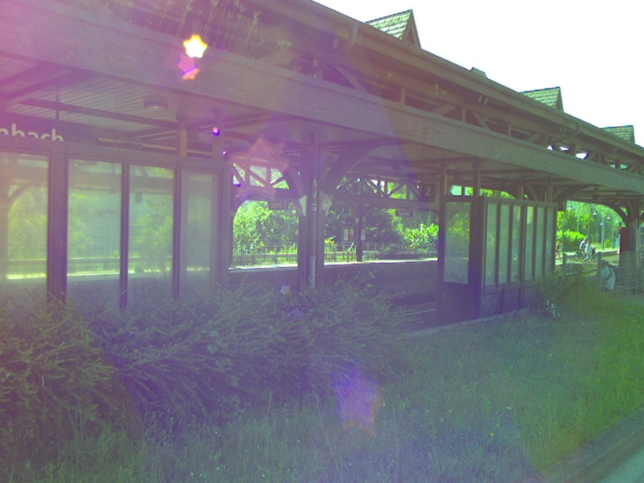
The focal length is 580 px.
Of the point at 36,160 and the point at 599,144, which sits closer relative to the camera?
the point at 36,160

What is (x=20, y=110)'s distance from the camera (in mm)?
6498

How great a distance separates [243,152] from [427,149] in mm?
3059

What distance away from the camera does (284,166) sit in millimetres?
8882

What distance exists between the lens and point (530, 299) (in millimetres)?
12682

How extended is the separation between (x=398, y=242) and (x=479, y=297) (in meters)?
27.3

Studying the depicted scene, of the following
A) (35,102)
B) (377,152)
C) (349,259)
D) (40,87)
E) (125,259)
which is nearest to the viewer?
(125,259)

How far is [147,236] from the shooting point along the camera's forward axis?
5.40m

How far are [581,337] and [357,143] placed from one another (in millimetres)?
4046

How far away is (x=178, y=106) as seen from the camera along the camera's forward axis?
613 cm

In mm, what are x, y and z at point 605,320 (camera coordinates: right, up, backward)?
(4776, -1280, -10505)

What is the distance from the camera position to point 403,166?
1132cm

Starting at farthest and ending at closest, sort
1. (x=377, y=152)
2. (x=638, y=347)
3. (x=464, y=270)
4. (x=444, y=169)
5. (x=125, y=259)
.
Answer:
(x=444, y=169) > (x=464, y=270) > (x=377, y=152) > (x=638, y=347) > (x=125, y=259)

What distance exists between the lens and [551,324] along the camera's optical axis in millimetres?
9468

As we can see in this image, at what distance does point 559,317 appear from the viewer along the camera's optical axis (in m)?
10.8

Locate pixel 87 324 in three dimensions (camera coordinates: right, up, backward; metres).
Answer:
(-4.86, -1.65, -11.65)

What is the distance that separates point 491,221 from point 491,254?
0.60m

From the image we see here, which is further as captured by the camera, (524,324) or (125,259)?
(524,324)

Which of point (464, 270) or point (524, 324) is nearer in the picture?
point (524, 324)

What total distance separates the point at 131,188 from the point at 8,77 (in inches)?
55.7

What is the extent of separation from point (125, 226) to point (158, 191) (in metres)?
0.49

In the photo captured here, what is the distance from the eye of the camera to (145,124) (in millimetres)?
7380

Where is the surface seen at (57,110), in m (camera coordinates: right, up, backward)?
(-2.88, 1.37, -6.06)
